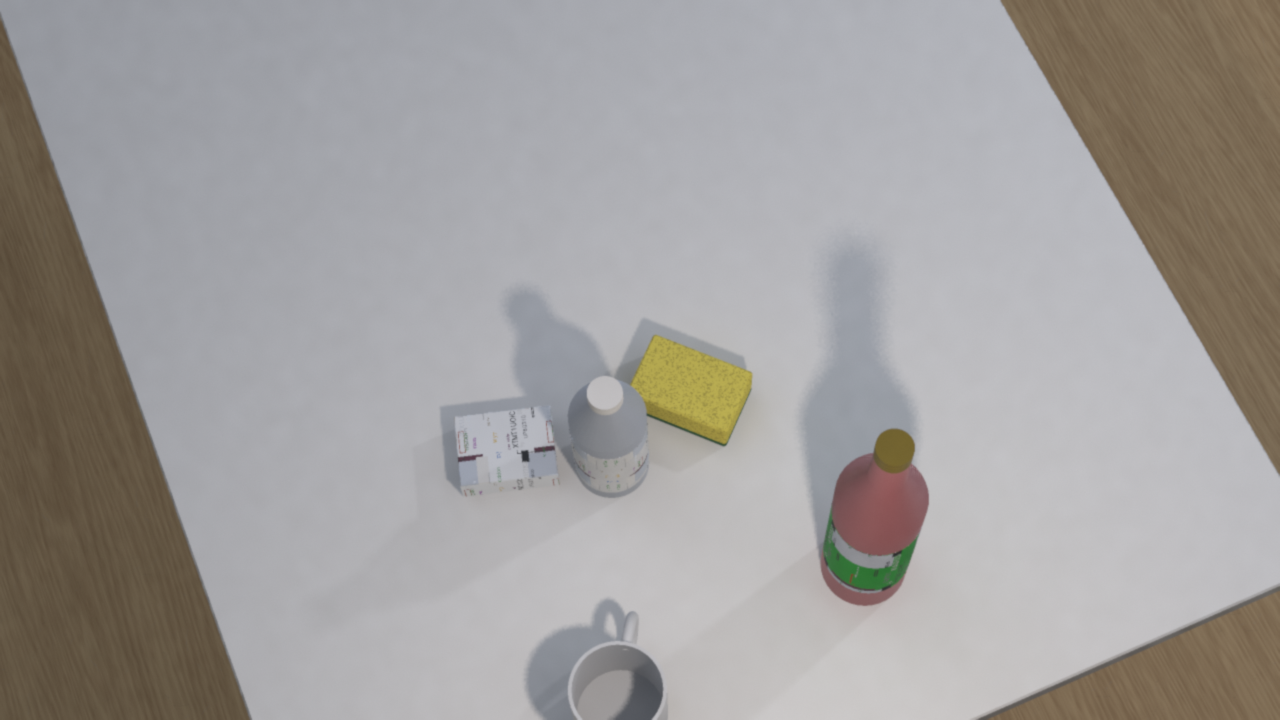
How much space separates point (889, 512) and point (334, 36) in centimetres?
79.7

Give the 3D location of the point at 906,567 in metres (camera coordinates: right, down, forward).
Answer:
(0.228, 0.177, 1.722)

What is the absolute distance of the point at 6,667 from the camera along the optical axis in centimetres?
250.6

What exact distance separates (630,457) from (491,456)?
142 mm

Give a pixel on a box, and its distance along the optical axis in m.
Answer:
(506, 451), 1.806 m

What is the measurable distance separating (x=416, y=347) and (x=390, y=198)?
16.0cm

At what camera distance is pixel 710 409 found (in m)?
1.81

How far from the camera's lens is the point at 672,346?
1.83 m

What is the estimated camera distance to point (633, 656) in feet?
5.58

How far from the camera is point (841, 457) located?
1.83m

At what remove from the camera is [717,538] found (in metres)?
1.80

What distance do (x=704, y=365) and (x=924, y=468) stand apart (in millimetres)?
220

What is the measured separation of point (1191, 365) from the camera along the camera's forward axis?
6.086ft

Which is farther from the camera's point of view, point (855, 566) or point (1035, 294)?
point (1035, 294)

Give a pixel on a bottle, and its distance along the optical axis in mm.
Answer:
[874,522], 1588 mm

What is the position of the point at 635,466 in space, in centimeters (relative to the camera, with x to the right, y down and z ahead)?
(-0.4, 9.3, 176.6)

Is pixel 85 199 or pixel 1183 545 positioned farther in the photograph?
pixel 85 199

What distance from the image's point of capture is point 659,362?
1.83 m

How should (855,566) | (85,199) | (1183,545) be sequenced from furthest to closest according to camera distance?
(85,199) → (1183,545) → (855,566)
